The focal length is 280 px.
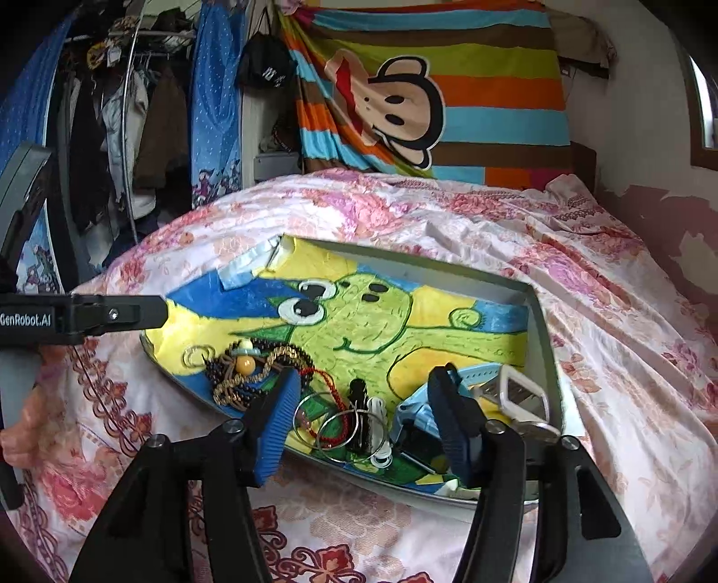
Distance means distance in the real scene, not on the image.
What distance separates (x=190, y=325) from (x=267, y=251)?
154mm

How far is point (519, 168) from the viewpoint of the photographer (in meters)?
1.158

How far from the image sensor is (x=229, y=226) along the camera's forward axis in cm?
42.2

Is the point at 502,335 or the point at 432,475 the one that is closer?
the point at 432,475

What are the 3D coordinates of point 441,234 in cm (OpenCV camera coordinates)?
(17.3, -14.6, 56.2)

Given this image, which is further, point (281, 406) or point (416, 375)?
point (416, 375)

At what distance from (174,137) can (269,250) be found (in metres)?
0.946

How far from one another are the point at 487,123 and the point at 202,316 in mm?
1533

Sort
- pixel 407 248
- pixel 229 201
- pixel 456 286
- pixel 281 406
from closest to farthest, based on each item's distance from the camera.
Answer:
pixel 281 406 < pixel 456 286 < pixel 407 248 < pixel 229 201

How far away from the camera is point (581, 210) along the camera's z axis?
86.0 cm

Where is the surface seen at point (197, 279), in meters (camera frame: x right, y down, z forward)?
(-0.187, -0.027, 0.275)

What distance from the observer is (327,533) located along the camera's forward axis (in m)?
0.113

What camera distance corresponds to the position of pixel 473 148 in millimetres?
1214

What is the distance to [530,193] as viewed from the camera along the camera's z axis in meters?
1.073

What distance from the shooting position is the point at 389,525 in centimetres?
11.8

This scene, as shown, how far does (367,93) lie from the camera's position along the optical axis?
3.865 feet

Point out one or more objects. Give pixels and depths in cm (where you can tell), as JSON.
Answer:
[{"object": "blue watch", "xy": [414, 415], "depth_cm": 13.9}, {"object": "striped monkey blanket", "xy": [431, 95], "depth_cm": 111.3}, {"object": "silver bangle", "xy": [334, 424]}, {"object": "rack", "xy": [128, 71]}]

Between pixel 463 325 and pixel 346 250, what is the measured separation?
0.175 meters
